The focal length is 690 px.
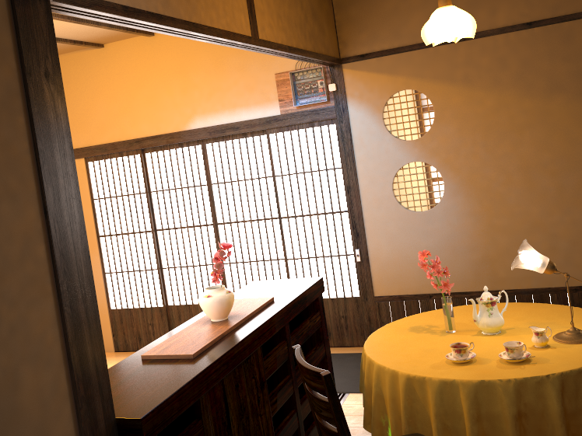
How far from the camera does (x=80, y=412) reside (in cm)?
226

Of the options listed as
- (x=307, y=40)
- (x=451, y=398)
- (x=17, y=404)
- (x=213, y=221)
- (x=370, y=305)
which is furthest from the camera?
(x=213, y=221)

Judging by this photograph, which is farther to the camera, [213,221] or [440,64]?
[213,221]

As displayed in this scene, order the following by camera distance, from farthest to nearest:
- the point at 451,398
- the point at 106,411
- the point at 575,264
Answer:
the point at 575,264, the point at 451,398, the point at 106,411

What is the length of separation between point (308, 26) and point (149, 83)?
203cm

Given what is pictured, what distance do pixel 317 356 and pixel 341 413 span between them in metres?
1.57

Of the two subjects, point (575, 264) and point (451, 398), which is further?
point (575, 264)

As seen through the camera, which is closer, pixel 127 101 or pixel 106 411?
pixel 106 411

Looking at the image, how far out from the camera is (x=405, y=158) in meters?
5.75

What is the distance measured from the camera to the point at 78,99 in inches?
265

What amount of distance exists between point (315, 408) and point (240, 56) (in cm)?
395

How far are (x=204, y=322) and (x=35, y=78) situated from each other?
175cm

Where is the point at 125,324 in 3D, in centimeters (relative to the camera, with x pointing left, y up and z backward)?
(167, -107, -694)

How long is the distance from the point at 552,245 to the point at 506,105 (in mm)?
1144

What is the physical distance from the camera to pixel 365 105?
579cm

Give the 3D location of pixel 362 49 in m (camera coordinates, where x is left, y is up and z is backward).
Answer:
(-0.60, 1.41, -5.73)

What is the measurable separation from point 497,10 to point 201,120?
8.87ft

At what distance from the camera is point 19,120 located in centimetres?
211

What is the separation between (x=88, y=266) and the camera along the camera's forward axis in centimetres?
236

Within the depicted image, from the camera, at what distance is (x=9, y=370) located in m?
2.00

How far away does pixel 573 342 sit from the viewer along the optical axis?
11.2ft

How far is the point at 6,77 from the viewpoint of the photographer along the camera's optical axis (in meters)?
2.07

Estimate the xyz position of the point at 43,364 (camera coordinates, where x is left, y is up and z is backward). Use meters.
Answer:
(0.77, -0.46, -2.13)
